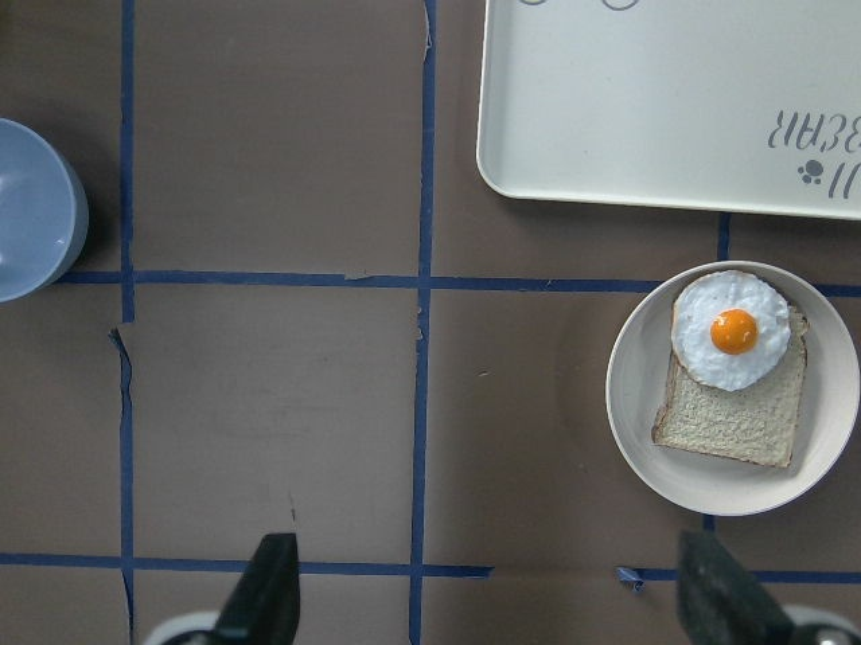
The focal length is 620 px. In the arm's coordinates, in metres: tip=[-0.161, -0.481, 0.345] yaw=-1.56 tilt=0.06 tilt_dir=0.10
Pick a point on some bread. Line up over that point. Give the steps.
Bread: at (748, 423)
Spot straight below the gripper: (452, 374)
Gap right in the picture: about 0.235 m
Gap up in the picture: about -0.039 m
Picture right, in the arm's axes = (cos(yaw), sin(yaw)) = (cos(-1.56), sin(-1.56)) = (0.011, -1.000)
Picture up, in the arm's axes = (-sin(yaw), cos(yaw)) = (1.000, 0.011)
Move = gap right * picture right + gap up * picture up = 0.235 * (0.011, -1.000) + (-0.039) * (1.000, 0.011) = (-0.036, -0.235) m
Target = tip + move = (-0.161, -0.481) + (-0.036, -0.235) = (-0.197, -0.716) m
Length of the move = sqrt((-0.036)^2 + (-0.235)^2) = 0.238 m
Lined up to begin with (within 0.02 m)? 0.238 >= 0.02, so no
